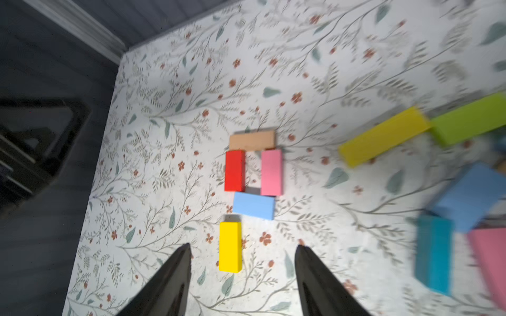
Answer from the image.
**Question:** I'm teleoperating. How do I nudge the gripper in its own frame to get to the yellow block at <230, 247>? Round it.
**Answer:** left 2 centimeters, down 13 centimeters, forward 11 centimeters

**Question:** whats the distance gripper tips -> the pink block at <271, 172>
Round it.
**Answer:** 16 centimeters

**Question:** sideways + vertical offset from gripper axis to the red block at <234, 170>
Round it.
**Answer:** left 2 centimeters, down 6 centimeters

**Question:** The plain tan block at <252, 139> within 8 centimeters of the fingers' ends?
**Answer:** no

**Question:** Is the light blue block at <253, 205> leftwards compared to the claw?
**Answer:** no

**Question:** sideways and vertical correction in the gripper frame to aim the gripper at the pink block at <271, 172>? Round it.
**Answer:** right 4 centimeters, down 5 centimeters

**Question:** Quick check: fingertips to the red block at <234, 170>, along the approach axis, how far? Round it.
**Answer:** 18 centimeters

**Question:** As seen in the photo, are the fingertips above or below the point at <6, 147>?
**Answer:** below

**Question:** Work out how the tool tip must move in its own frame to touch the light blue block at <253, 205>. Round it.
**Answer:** right 1 centimeter, down 8 centimeters, forward 13 centimeters

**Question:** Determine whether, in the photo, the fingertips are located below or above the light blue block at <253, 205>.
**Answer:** below

